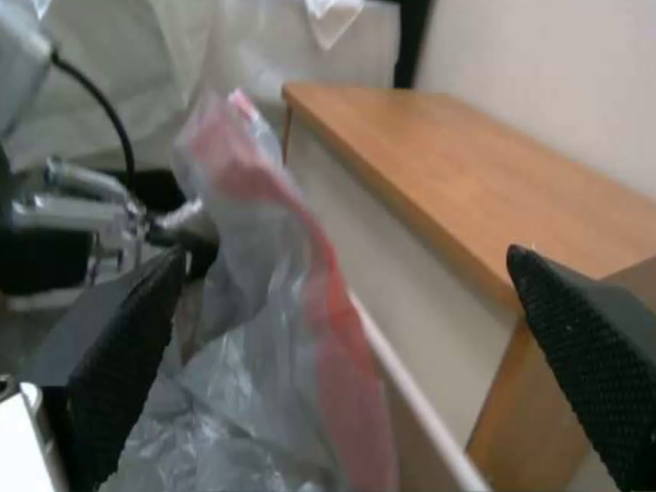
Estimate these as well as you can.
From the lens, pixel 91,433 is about 3 in away.
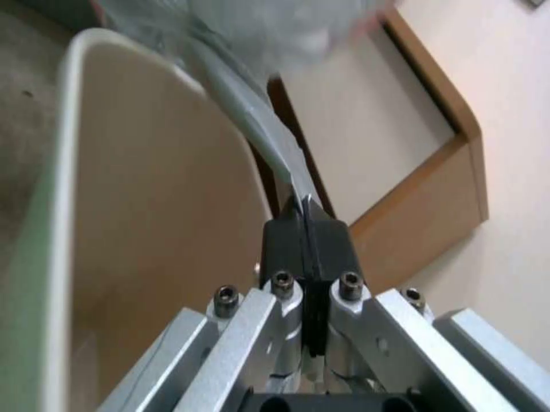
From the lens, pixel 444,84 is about 12 in away.
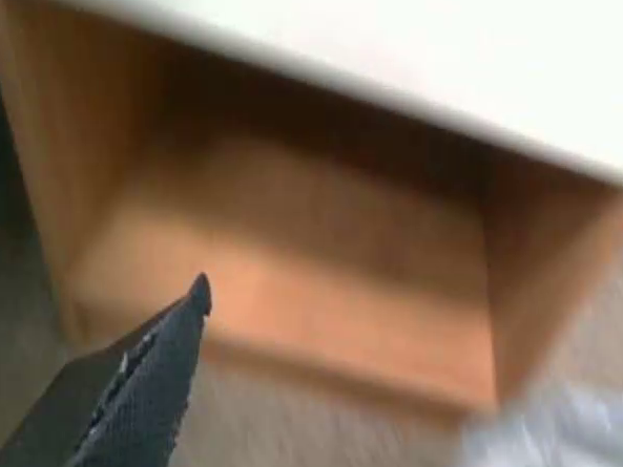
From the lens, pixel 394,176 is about 22 in away.
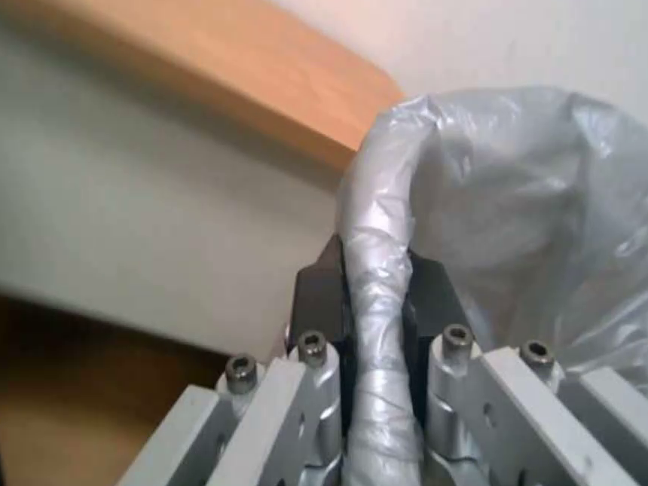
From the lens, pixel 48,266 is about 10 in away.
